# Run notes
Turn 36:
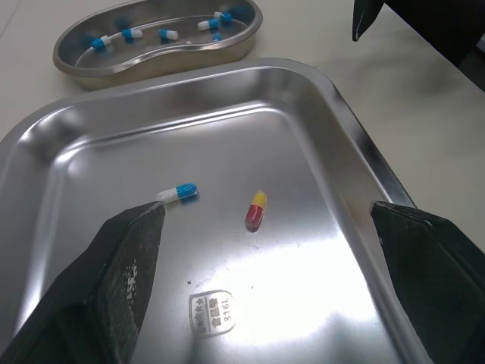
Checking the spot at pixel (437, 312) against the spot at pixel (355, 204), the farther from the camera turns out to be the spot at pixel (355, 204).
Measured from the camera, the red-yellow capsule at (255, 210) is 159 millimetres away.
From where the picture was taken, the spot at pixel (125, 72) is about 225 millimetres away.
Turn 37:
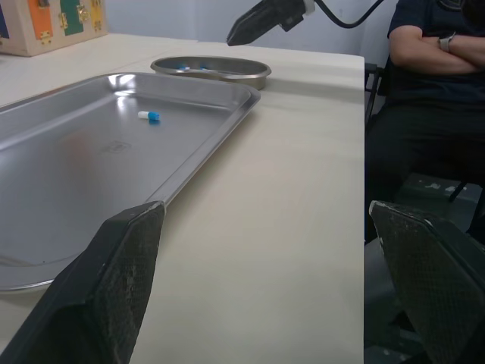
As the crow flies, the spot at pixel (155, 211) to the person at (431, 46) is 1238 millimetres.
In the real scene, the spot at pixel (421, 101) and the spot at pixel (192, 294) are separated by 1080 millimetres, point to point.
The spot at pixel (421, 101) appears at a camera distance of 976 millimetres.
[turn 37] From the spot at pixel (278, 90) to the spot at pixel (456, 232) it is 364 millimetres.
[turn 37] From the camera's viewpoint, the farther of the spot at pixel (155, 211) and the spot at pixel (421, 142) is the spot at pixel (421, 142).
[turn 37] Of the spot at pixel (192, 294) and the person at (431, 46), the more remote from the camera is the person at (431, 46).
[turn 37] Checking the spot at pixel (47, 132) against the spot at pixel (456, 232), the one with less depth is the spot at pixel (456, 232).
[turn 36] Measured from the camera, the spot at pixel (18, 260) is 149 millimetres away.
